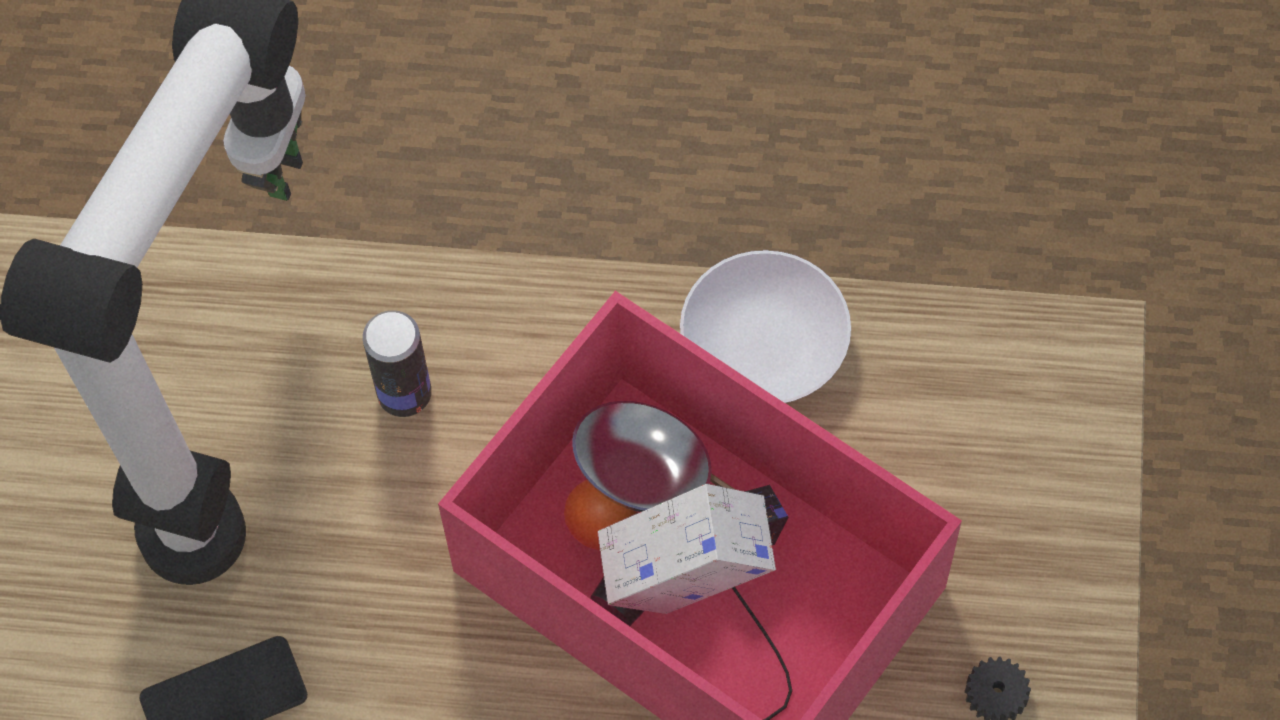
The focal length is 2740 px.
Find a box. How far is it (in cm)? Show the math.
Location: (686, 549)
Endpoints: (605, 581), (766, 516)
Size in pixels = sqrt((766 - 605)^2 + (581 - 516)^2) = 174 px
Physical size: about 15.2 cm
Distance from the camera = focal length * physical size / size in pixels = 2740 * 15.2 / 174 = 239.4 cm
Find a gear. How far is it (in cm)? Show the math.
Location: (1001, 680)
Endpoints: (965, 688), (1030, 688)
Size in pixels = 1030 - 965 = 65 px
Physical size: about 5.9 cm
Distance from the camera = focal length * physical size / size in pixels = 2740 * 5.9 / 65 = 248.7 cm
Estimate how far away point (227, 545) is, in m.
2.549
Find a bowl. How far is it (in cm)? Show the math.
Location: (770, 321)
Endpoints: (707, 272), (841, 361)
Size in pixels = sqrt((841 - 707)^2 + (361 - 272)^2) = 161 px
Physical size: about 15.7 cm
Distance from the camera = focal length * physical size / size in pixels = 2740 * 15.7 / 161 = 267.2 cm
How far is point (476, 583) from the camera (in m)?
2.551
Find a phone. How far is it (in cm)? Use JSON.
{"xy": [231, 687], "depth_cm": 251.9}
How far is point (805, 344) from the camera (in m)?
2.659
